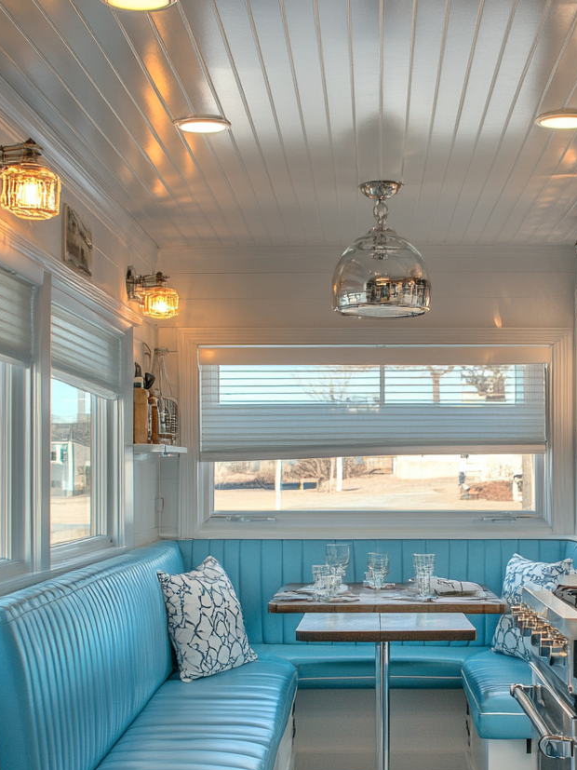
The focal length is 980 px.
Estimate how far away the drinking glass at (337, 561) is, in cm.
433.6
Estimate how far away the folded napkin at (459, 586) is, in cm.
422.7
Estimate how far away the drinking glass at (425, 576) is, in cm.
418.4
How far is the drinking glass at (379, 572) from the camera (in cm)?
432.8
